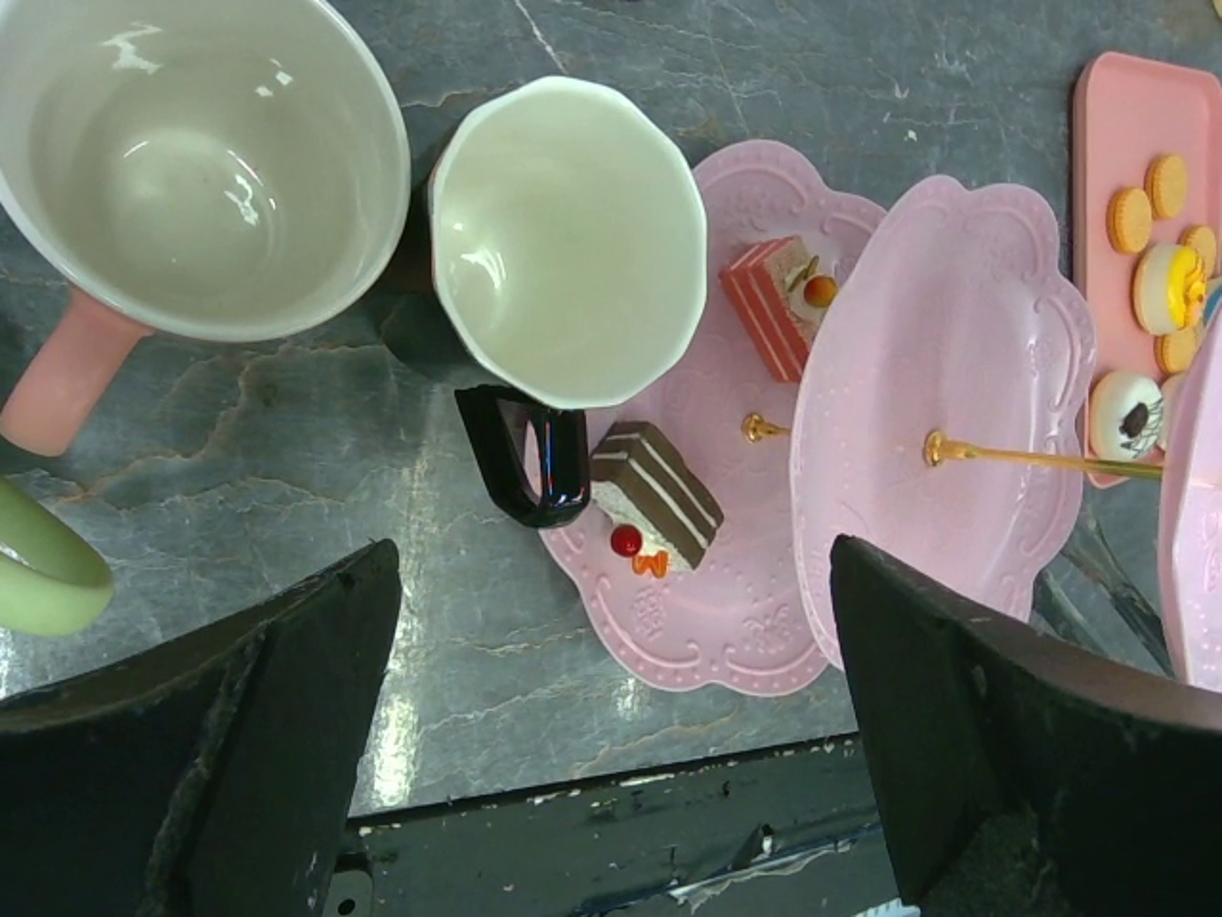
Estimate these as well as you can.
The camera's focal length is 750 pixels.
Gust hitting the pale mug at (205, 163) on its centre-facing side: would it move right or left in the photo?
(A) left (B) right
(A)

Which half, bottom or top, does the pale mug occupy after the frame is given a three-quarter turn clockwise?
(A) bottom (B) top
(A)

